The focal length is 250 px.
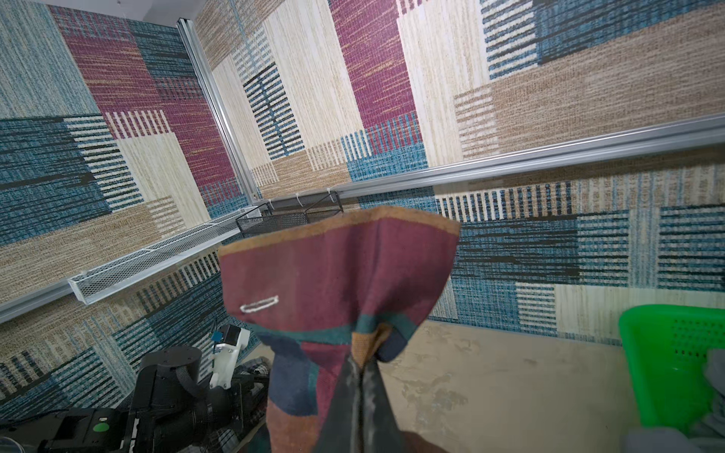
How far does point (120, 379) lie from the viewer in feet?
2.029

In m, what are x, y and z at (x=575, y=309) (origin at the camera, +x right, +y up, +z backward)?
(0.450, -0.166, -0.526)

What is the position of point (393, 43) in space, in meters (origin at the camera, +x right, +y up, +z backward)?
(0.070, 0.335, -0.506)

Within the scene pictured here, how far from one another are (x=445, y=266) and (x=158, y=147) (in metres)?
0.882

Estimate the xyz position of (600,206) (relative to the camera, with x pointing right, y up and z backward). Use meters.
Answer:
(0.426, 0.029, -0.447)

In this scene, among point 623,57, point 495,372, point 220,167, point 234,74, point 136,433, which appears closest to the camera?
point 136,433

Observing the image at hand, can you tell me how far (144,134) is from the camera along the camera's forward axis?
0.685 m

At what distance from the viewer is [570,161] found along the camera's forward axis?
376mm

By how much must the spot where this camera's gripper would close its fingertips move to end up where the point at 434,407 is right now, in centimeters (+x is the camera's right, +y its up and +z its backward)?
(14.5, -27.5, -38.8)

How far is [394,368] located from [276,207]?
1.836ft

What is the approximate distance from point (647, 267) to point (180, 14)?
1239mm

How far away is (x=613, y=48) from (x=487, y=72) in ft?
0.534

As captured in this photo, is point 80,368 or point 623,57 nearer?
point 623,57

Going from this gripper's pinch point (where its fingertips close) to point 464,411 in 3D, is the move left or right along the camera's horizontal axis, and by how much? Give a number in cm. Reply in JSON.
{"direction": "right", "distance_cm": 19.3}

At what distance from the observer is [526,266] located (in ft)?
1.795

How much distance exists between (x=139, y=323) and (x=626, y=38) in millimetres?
1094

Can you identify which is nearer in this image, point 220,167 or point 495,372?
point 495,372

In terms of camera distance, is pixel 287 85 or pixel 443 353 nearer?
pixel 443 353

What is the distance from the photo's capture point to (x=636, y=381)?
33.4 cm

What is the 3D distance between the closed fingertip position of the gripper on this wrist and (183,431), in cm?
39.2

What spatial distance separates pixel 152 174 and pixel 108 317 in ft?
1.146

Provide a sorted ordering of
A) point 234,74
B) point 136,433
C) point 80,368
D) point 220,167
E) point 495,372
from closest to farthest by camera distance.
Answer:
point 136,433 < point 495,372 < point 80,368 < point 234,74 < point 220,167

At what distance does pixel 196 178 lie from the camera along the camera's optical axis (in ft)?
2.574

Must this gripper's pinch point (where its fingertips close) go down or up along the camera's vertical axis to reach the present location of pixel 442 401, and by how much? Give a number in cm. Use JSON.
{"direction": "down", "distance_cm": 26.8}

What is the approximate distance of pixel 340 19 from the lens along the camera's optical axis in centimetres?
54.0

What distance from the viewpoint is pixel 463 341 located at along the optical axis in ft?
1.958

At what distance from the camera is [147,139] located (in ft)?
2.263
